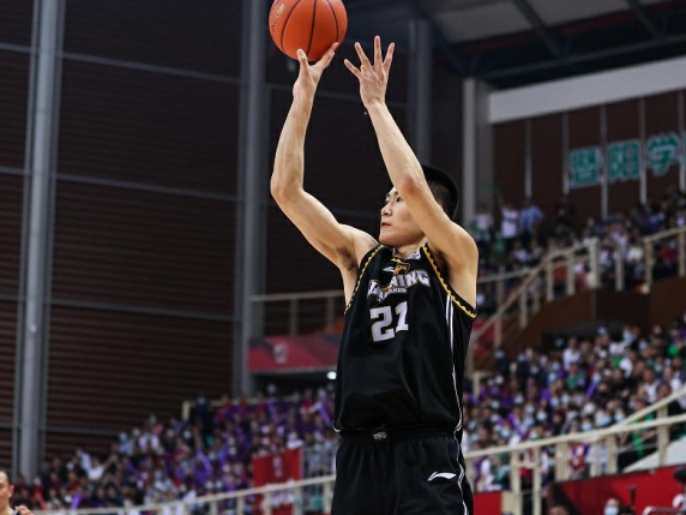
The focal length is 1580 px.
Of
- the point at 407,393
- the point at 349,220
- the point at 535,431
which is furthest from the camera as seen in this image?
the point at 349,220

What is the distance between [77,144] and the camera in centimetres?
3335

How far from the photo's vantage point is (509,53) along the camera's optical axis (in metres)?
37.3

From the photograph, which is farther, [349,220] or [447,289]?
[349,220]

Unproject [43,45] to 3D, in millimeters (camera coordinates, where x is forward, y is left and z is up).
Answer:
(33361, 6313, 4479)

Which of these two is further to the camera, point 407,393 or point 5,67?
point 5,67

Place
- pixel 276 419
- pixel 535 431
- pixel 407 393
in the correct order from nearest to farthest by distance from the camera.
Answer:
1. pixel 407 393
2. pixel 535 431
3. pixel 276 419

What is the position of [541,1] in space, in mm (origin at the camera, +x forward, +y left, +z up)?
(35021, -4412, 5679)

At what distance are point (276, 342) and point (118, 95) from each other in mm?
6279

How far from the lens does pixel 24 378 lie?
1276 inches

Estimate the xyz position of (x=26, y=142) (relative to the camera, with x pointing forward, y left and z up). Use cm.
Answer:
(3299, 659, 240)

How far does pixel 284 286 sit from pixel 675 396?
17915 millimetres

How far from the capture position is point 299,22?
6.78 meters

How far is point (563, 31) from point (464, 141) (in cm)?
374

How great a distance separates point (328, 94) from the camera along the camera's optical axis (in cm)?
3589

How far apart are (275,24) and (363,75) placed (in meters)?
0.80

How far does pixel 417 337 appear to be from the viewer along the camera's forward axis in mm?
6055

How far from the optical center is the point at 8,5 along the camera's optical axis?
33.2 m

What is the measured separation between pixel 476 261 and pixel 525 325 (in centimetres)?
2429

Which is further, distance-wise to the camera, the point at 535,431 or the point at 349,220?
the point at 349,220

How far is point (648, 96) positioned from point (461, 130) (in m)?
4.59

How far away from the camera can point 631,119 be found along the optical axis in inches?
1427

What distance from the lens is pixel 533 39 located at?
1435 inches
